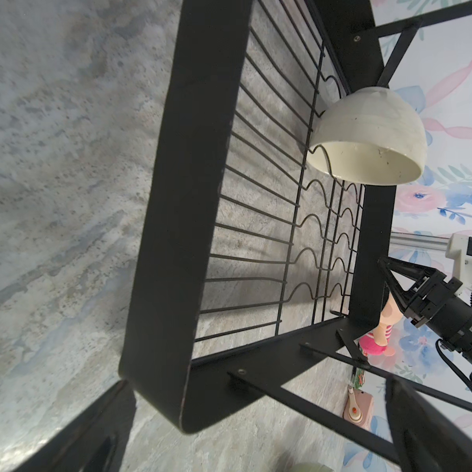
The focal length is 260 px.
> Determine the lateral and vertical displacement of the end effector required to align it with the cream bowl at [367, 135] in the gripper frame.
You'd move 0.088 m right and 0.062 m up.
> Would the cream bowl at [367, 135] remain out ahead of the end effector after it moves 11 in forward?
No.
